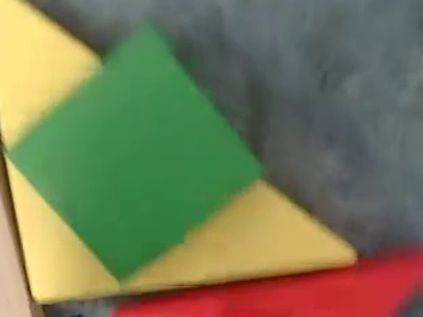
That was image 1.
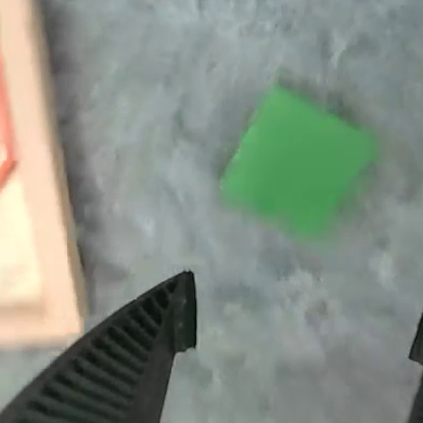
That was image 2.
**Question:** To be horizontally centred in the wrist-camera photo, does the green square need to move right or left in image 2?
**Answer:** left

